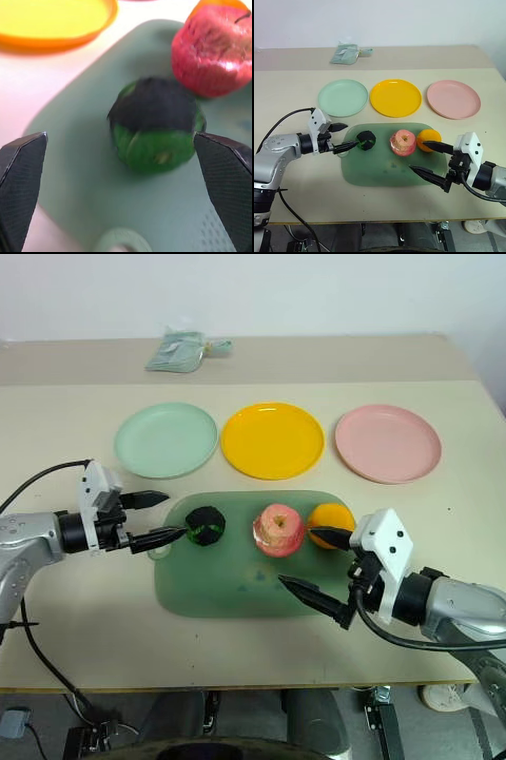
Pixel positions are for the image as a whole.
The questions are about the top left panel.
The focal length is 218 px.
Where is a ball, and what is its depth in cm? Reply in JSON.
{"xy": [155, 126], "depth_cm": 12.0}
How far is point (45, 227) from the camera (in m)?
0.12
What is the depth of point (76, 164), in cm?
14.8
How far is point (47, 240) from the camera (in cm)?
12.0
